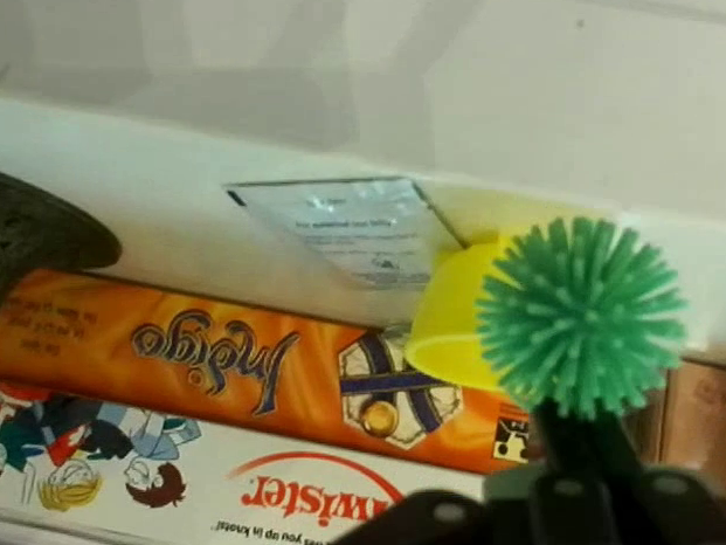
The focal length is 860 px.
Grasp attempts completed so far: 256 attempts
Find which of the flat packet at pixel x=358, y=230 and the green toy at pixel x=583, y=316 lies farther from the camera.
the flat packet

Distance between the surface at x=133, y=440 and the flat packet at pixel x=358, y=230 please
141 millimetres

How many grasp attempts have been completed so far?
256 attempts

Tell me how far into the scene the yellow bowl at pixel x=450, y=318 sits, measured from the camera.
242 millimetres

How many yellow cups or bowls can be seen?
There is one yellow cup or bowl.

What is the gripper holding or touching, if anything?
a green spiky ball

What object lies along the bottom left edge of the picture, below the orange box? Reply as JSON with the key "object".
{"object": "Twister game box"}

